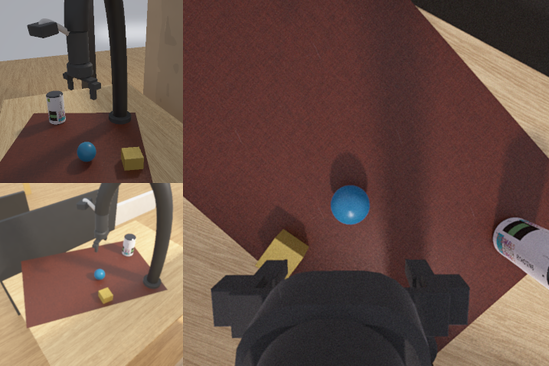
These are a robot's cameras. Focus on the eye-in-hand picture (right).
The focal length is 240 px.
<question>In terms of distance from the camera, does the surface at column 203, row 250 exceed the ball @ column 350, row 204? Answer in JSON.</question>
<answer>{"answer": true}</answer>
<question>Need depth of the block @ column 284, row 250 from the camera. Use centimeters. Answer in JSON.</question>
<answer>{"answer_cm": 34.6}</answer>
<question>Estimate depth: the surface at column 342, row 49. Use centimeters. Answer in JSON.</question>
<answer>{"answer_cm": 34.6}</answer>
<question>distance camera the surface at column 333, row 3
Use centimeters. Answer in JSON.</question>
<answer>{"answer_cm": 33.7}</answer>
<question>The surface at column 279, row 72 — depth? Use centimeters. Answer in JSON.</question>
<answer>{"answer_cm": 34.8}</answer>
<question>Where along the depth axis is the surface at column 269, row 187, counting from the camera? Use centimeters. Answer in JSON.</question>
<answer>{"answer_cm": 37.2}</answer>
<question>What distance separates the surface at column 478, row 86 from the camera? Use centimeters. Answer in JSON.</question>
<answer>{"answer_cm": 35.9}</answer>
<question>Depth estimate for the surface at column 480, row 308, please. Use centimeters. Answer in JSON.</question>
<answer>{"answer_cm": 41.2}</answer>
